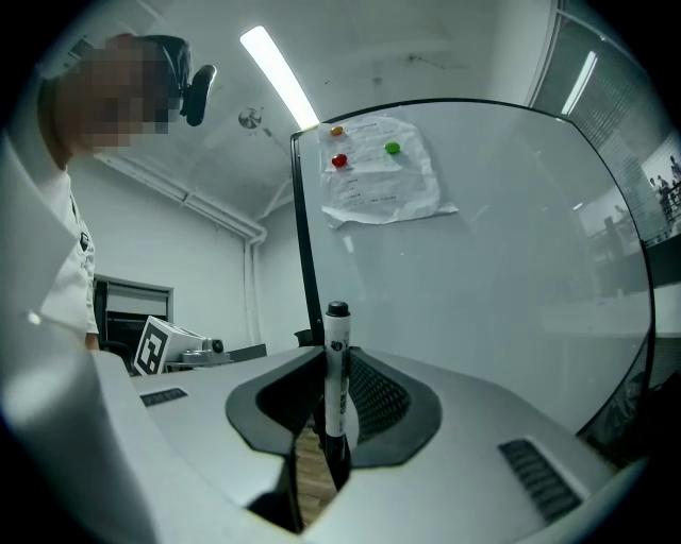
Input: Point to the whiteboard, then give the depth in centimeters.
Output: (488, 277), 17.7 centimeters
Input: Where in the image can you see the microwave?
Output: Not in the image
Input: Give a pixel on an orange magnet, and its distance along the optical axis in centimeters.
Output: (336, 130), 29.7 centimeters
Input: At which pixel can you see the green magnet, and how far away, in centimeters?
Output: (394, 148), 24.8 centimeters
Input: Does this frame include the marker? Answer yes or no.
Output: Yes
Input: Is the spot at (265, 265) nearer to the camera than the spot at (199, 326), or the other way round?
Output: The spot at (199, 326)
